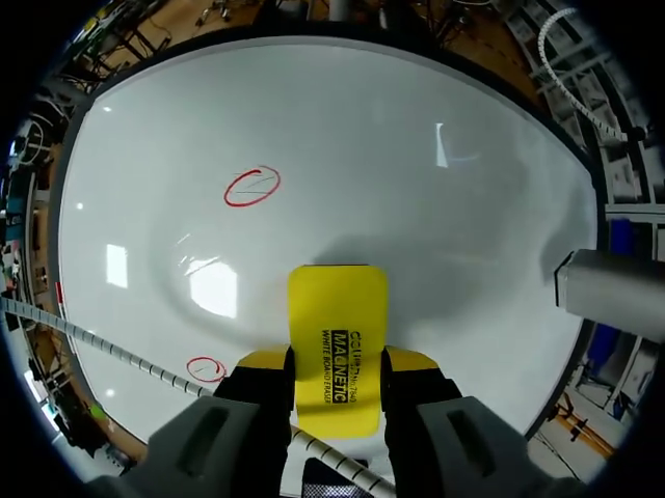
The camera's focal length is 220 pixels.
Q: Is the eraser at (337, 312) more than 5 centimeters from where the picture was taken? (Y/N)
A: Y
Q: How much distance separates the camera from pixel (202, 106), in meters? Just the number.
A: 0.127
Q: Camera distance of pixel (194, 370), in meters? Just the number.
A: 0.145
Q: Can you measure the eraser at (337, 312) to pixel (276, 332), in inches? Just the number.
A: 2.8
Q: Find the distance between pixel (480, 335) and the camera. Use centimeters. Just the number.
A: 15.6
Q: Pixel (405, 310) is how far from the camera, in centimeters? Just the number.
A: 14.9
